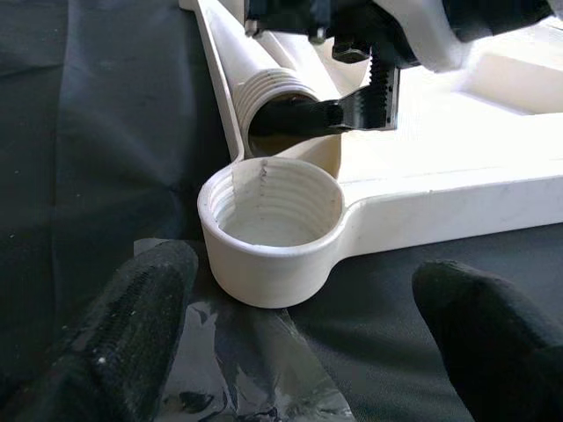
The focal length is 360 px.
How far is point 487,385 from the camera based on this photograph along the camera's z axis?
7.0 cm

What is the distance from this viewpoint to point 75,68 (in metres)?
0.334

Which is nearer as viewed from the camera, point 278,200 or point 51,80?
point 278,200

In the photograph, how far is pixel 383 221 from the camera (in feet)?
0.611

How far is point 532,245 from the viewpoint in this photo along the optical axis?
0.224 metres

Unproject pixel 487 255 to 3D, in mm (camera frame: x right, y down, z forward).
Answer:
(122, 27, 214)

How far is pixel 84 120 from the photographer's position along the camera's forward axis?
271 mm

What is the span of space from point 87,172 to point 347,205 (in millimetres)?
170

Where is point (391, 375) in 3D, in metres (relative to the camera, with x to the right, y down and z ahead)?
(0.046, 0.071, 0.153)

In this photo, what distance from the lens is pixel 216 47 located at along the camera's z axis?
323mm

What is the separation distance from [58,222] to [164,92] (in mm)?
168

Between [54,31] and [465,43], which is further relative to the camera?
[54,31]

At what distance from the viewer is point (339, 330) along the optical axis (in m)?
0.169

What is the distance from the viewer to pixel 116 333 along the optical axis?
61mm

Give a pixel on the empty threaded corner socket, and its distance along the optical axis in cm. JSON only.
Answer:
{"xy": [268, 224], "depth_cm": 19.5}

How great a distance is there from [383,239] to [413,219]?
19mm

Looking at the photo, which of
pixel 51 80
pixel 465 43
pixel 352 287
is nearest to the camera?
pixel 465 43

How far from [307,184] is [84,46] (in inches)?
13.26
